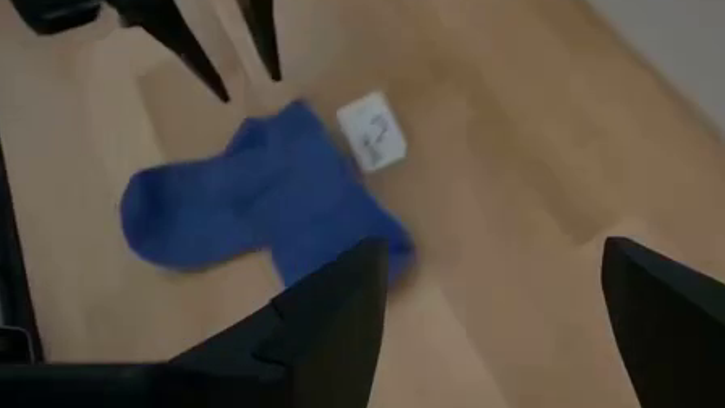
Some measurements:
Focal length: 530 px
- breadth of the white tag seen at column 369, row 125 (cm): 3.7
